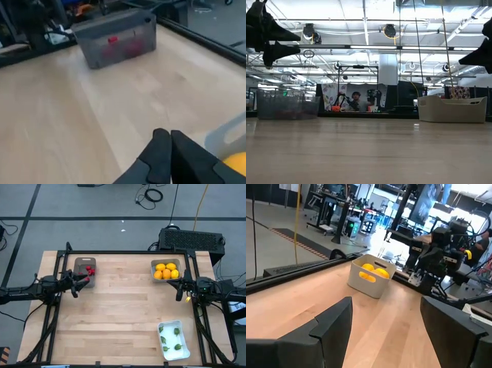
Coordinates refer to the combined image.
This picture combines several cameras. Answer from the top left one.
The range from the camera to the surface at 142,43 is 22 inches.
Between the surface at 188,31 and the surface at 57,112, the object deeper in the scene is the surface at 188,31.
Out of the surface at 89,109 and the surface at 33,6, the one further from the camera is the surface at 33,6.
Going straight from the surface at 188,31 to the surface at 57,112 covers 15 inches.
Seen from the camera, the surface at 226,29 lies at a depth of 104 inches.
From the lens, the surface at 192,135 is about 13 inches away.
